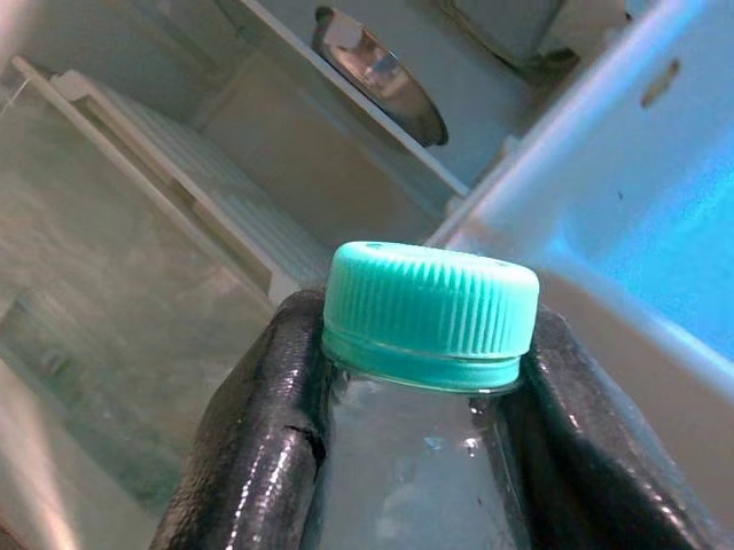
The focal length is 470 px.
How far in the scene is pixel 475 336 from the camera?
62mm

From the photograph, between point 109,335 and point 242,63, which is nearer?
point 109,335

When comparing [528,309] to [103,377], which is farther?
[103,377]

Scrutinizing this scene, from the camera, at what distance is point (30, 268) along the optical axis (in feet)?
1.428

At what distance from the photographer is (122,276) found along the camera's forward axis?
1.384 ft

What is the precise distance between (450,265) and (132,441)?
0.458 metres

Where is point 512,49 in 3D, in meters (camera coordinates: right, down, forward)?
(0.188, -0.281, 0.578)

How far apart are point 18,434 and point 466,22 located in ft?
2.193

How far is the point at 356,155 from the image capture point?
629 millimetres

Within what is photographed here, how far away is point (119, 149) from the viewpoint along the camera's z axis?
413 mm

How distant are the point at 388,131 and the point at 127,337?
1.007 feet

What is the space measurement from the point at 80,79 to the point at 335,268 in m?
0.463

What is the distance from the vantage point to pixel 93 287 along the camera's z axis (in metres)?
0.427

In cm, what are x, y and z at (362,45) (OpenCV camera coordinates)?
(0.0, -18.5, 37.4)

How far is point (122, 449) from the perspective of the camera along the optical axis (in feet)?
1.401

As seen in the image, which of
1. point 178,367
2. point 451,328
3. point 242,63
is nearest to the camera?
point 451,328

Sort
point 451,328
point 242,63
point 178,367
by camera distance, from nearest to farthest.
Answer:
point 451,328 → point 178,367 → point 242,63

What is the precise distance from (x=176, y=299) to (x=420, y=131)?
0.265 metres

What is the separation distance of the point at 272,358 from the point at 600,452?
4.5cm

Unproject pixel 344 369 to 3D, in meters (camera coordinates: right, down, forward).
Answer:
(-0.003, 0.014, 0.067)

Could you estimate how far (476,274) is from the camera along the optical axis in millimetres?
63

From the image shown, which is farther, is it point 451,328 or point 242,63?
point 242,63

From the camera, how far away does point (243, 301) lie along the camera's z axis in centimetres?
40.0
